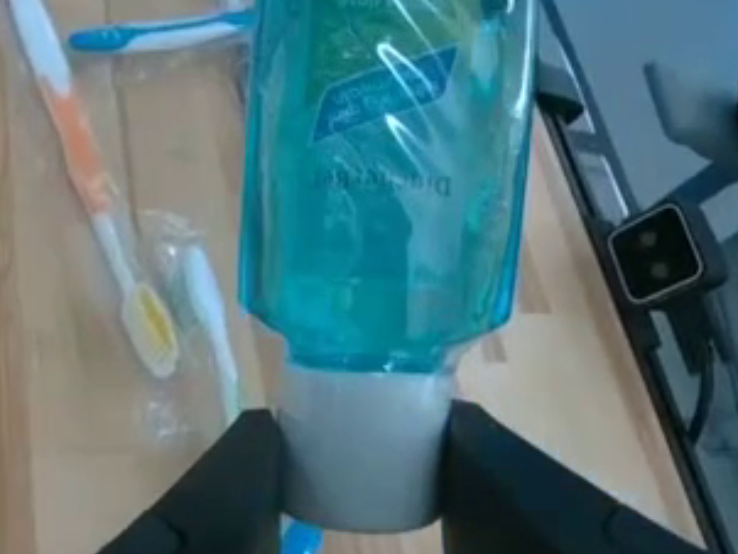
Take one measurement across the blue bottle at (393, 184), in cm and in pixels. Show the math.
Real span ≈ 3.5 cm
Edge pixels: (245, 177), (522, 191)
Apparent span = √((522 - 245)² + (191 - 177)²) = 277 px
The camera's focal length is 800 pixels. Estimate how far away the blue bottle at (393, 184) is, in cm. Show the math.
Distance from the camera = focal length × real span / apparent span = 800 × 3.5 / 277 = 10.1 cm
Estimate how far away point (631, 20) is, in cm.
251.9
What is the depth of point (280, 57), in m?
0.10
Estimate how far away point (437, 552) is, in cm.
30.6
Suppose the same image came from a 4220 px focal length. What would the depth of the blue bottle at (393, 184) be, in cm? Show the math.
Distance from the camera = focal length × real span / apparent span = 4220 × 3.5 / 277 = 53.3 cm
